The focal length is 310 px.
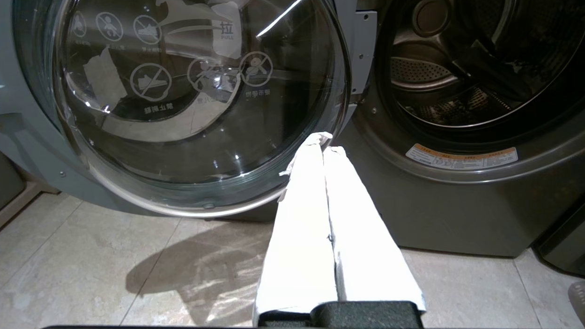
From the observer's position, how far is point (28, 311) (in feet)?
2.331

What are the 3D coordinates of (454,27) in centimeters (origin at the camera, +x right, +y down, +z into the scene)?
(52.8, -44.8, 99.5)

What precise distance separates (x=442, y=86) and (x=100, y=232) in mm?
1195

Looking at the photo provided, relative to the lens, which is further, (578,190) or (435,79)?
(435,79)

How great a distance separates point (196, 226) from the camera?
910mm

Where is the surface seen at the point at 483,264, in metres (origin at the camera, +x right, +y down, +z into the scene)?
(0.543, 0.284, 0.856)

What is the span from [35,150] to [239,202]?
0.858 feet

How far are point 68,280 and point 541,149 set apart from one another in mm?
1163

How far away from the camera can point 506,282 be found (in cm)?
81.9

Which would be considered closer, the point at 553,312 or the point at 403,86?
the point at 553,312

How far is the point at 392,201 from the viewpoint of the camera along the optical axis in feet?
2.484

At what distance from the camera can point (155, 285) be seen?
30.33 inches

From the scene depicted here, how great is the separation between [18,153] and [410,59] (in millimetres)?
1072

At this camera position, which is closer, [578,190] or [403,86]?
[578,190]

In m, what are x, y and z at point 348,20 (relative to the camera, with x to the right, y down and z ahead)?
(0.082, -0.211, 0.450)

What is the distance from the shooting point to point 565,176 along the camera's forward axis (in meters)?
0.654

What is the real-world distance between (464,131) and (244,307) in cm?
67.3

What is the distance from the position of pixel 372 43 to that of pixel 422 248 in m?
0.619

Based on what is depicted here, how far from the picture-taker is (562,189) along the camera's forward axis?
0.678 metres

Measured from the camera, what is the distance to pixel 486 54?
1008 mm

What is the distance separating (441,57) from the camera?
104.9 centimetres
